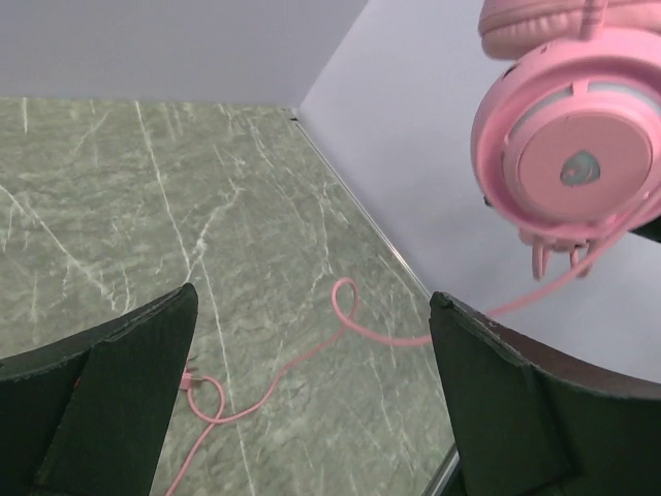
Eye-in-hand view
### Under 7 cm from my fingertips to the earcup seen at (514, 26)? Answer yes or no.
No.

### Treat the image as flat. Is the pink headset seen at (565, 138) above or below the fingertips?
The pink headset seen at (565, 138) appears above the fingertips in the image.

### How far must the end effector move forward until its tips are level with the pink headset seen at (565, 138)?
Depth-wise, along the approach, the pink headset seen at (565, 138) lies in front of the fingers by 3 in.

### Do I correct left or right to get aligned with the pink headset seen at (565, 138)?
To center on the pink headset seen at (565, 138), the arm must translate right.

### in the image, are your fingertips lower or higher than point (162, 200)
The fingertips are lower in the image.

